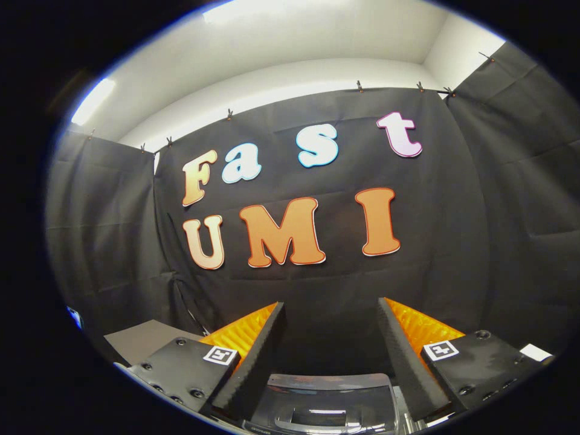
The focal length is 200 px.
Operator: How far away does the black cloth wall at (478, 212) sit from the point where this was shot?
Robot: 603 mm
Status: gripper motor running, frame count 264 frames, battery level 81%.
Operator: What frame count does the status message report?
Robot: 264 frames
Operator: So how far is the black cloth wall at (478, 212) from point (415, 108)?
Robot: 714 mm
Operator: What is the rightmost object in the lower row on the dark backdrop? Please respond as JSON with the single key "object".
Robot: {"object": "orange cut-out letter I"}
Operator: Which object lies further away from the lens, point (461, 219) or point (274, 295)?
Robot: point (274, 295)
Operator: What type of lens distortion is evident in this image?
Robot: Fisheye distortion
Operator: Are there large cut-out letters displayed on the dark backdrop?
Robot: Yes, there are.
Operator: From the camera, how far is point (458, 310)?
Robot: 586 mm
